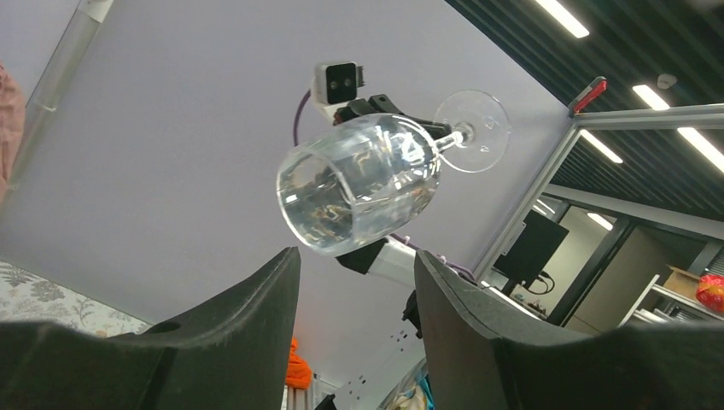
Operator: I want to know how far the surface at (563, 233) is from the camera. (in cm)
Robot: 111.3 cm.
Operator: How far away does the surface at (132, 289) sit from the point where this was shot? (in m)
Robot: 0.836 m.
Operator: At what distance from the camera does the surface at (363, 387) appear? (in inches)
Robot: 24.1 in.
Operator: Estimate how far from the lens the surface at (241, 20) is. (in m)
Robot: 0.768 m.
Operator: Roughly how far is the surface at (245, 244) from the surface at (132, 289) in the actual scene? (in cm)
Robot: 27.3 cm.
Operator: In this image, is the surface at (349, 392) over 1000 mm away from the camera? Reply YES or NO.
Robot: NO.
